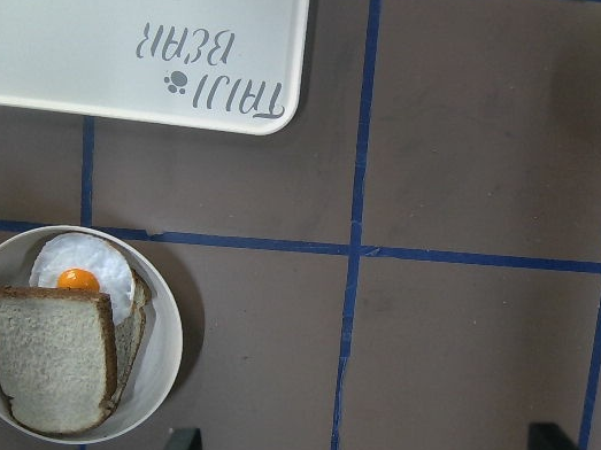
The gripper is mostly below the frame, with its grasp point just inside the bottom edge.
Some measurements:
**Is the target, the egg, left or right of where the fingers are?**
Pretty sure it's left.

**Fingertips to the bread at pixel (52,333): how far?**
roughly 38.6 cm

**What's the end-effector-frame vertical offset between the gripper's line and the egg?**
Shift 0.9 cm up to line up.

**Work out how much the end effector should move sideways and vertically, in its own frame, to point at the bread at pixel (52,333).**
It's 24.5 cm left and 5.2 cm down in the gripper's frame.

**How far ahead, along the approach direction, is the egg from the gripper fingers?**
It's 30.7 cm.

